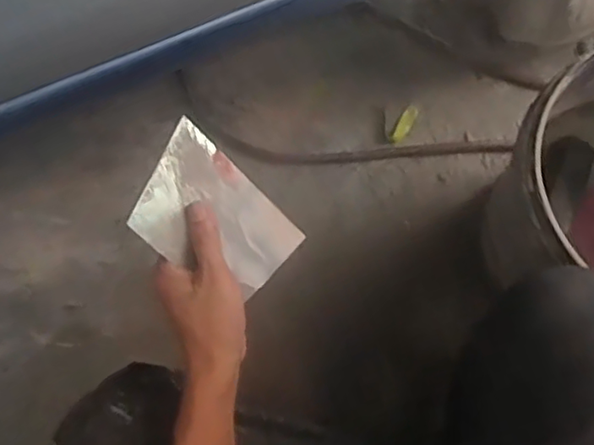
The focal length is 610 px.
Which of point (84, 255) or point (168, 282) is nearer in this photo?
point (168, 282)

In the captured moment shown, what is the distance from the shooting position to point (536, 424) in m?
0.426

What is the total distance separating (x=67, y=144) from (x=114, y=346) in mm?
308

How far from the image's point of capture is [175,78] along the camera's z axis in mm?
979

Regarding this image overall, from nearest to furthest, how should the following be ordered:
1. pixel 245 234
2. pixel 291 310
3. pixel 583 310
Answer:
pixel 583 310
pixel 245 234
pixel 291 310

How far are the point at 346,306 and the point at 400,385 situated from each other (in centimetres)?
12.4

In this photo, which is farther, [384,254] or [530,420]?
[384,254]

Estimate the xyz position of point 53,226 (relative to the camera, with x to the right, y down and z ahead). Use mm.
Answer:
(-362, 6, 911)

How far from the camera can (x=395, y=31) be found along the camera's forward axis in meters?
0.974

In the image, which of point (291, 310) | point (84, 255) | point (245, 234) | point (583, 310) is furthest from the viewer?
point (84, 255)

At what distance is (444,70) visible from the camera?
3.161 ft

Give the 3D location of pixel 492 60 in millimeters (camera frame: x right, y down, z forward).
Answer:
(311, -258, 967)

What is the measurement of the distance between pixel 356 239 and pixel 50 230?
456 millimetres

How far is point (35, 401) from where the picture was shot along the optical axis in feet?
2.826

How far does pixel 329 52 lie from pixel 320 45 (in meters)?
0.021

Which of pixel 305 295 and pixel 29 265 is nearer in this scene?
pixel 305 295

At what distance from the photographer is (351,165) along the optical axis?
0.905 metres

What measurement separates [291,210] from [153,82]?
0.320 meters

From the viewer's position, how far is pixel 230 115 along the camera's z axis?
37.61 inches

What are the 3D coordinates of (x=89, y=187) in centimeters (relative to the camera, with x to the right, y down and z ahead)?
(-30.7, -5.1, 90.9)

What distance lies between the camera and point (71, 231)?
0.904 metres

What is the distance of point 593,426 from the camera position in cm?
40.7

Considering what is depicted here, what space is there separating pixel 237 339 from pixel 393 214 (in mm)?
462
